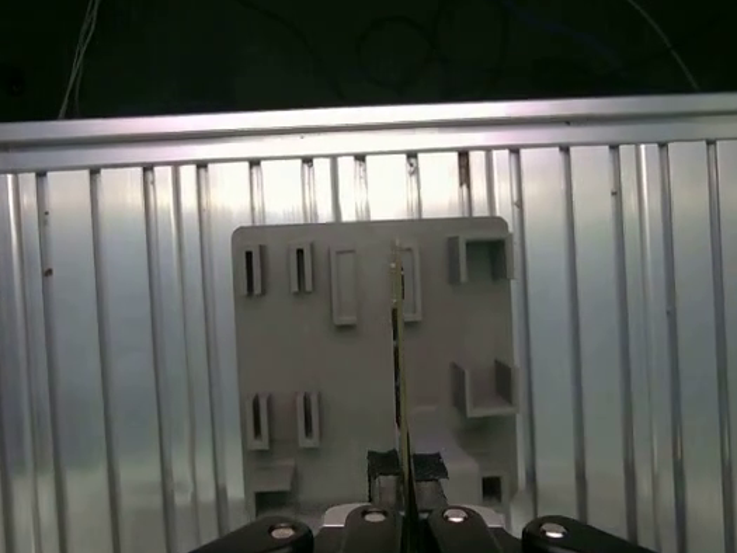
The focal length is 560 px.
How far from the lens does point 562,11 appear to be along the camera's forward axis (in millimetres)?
1257

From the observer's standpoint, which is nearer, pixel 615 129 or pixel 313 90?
pixel 615 129

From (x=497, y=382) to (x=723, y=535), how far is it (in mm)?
225

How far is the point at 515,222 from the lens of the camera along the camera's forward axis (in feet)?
1.417

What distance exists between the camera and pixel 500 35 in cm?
125.2

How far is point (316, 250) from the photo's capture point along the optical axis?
411mm

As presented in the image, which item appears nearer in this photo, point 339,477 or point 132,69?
point 339,477

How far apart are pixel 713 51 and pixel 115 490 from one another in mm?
1492

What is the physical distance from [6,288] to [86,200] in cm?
8.8

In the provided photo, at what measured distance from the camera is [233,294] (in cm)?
41.9

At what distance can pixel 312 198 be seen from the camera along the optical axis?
0.423m

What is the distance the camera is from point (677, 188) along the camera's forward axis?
43.2cm

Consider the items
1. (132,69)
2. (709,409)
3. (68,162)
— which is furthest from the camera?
(132,69)

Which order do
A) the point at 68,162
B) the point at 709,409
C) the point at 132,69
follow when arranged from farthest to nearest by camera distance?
the point at 132,69
the point at 709,409
the point at 68,162

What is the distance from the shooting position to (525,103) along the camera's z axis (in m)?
0.424

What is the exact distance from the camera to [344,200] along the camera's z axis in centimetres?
42.1

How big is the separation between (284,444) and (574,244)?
0.883ft

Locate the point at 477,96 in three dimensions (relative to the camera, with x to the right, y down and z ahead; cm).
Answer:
(25.0, -41.3, 125.7)

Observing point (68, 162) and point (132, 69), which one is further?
point (132, 69)

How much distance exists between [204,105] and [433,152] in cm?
95.3

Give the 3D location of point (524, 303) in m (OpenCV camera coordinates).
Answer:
(0.120, 0.021, 0.429)

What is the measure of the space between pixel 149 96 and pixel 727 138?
1146 millimetres

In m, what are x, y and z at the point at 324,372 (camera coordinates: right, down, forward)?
(-0.032, 0.071, 0.416)
